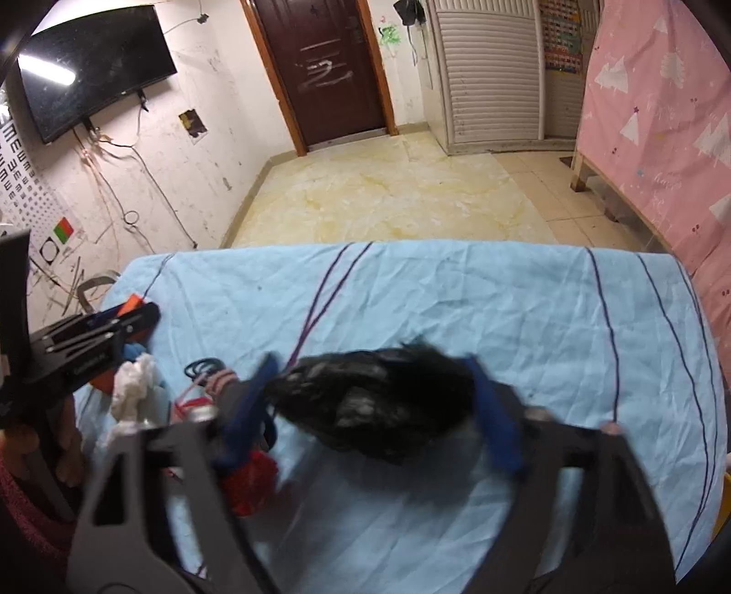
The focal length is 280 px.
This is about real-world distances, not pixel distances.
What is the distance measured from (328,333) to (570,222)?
1492 mm

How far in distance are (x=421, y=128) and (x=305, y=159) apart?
3.422 feet

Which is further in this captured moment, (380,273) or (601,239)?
(601,239)

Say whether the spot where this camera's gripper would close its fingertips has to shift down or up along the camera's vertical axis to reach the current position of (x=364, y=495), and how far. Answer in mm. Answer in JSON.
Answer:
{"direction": "down", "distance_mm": 48}

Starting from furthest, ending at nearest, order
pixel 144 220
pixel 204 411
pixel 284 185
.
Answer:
pixel 284 185
pixel 144 220
pixel 204 411

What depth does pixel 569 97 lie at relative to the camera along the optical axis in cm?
129.0

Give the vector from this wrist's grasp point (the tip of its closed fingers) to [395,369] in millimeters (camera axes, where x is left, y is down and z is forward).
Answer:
(-7, -10, -41)

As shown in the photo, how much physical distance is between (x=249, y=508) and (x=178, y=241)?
1.436 m

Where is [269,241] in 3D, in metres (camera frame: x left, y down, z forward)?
(0.584, -0.271, 1.544)

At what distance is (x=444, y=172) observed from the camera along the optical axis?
1610 mm

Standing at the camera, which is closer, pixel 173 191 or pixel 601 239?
pixel 601 239

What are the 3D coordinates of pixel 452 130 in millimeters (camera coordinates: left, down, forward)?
(-546, -1045, 1605)

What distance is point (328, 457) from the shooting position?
10.6 centimetres

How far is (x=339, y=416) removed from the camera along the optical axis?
0.265 feet

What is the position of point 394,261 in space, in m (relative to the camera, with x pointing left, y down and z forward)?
(-0.014, -0.016, 0.167)

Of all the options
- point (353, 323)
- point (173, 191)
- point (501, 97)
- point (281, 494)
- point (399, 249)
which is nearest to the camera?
point (281, 494)

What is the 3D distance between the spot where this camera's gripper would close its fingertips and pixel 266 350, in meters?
0.062

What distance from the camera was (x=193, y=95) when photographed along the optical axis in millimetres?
1197

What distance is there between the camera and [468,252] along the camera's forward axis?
15.6cm

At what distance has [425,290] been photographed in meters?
0.149

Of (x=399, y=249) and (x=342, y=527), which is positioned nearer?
(x=342, y=527)

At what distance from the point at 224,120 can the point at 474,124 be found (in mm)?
1762

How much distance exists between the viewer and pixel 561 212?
3.939 feet

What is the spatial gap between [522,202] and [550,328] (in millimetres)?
1476

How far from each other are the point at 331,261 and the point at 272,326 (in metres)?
0.056

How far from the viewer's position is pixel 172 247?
1102 millimetres

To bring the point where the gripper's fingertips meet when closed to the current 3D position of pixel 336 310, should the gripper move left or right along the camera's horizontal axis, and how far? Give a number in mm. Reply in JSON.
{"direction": "left", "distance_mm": 20}
